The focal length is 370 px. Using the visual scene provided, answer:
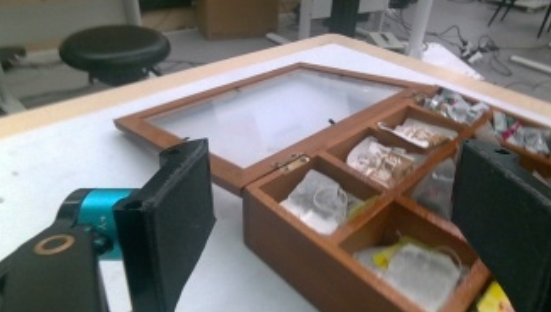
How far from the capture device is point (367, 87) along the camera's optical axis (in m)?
0.402

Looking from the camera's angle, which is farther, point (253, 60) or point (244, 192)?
point (253, 60)

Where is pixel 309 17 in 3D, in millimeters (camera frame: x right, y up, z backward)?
(216, 867, -2305)

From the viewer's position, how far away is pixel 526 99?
526mm

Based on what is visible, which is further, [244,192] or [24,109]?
[24,109]

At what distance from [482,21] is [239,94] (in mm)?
3748

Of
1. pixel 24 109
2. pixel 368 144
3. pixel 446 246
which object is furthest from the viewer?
pixel 24 109

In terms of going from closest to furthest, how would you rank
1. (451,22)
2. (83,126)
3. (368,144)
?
(368,144)
(83,126)
(451,22)

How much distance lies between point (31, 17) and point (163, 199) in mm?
1846

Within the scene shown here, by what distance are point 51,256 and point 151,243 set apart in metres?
0.016

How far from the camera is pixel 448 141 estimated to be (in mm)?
295

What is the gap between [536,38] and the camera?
3.015 meters

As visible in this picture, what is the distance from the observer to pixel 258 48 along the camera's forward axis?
2498 mm

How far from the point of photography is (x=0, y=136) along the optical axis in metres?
0.368

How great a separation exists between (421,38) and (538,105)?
1.884 metres

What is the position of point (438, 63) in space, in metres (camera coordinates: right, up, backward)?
(0.990, 0.561, -2.174)

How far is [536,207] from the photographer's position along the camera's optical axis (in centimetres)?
7.0

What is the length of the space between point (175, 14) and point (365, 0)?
4.328 feet

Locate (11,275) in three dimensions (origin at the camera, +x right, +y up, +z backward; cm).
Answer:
(-4.1, -1.9, -6.0)

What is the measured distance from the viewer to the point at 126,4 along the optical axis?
1.722 m

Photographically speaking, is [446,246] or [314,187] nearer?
[446,246]

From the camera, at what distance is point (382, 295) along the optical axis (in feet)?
0.551

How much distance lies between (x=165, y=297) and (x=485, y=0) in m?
4.550
